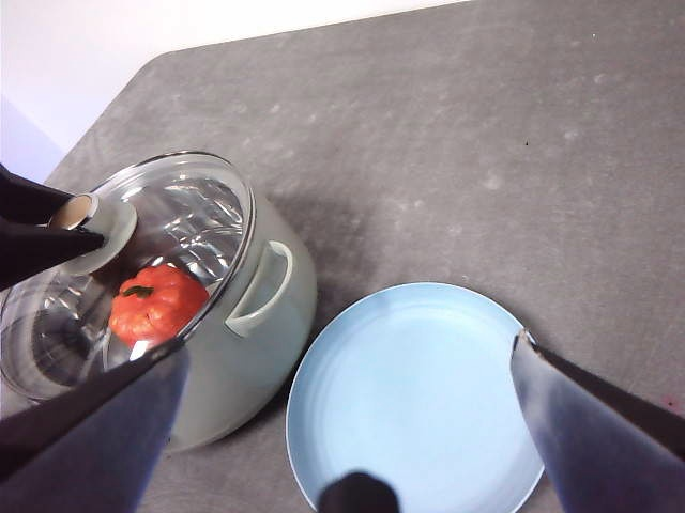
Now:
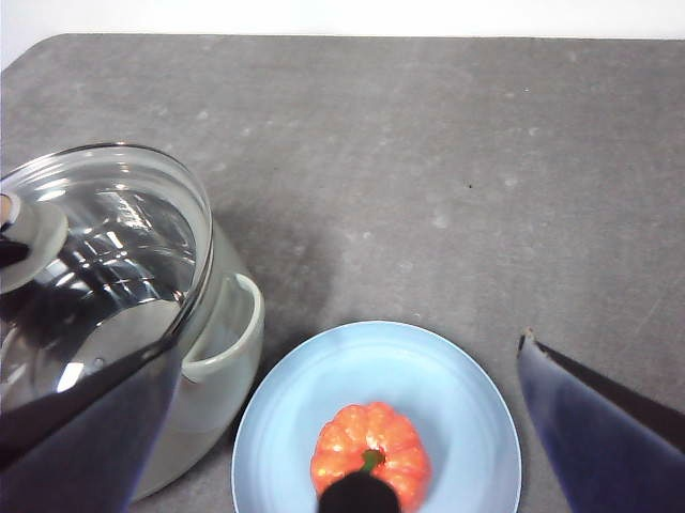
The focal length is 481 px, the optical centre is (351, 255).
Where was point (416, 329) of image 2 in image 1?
[459, 289]
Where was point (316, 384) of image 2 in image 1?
[365, 344]
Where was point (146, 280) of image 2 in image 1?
[219, 257]
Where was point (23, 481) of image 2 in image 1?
on the gripper
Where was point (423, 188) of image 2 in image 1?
[476, 152]
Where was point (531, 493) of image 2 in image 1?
hidden
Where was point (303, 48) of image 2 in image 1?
[366, 30]
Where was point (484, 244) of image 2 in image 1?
[537, 201]
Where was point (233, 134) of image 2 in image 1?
[301, 122]
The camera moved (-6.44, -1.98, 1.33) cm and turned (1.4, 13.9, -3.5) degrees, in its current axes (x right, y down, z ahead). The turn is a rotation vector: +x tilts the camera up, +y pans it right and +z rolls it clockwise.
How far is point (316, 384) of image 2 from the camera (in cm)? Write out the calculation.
In image 1: (365, 344)
Lens distortion: small
Corrected for the turn = (365, 344) rotated by (-1.4, -13.9, 3.5) degrees = (240, 356)
Disparity in x = 240 - 316 = -76 px
Pixels from centre = 240 - 351 = -111 px
Depth = (focal length · move right - pixels from centre · move ahead) / disparity = (481 · (-6.44) - (-111) · 1.33) / (-76) = (-3097.64 - (-147.63)) / (-76) = -2950.01 / (-76) = 38.8 cm
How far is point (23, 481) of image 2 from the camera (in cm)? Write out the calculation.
In image 1: it moves with the camera, so can't triangulate
Estimated depth ≈ 7.3 cm
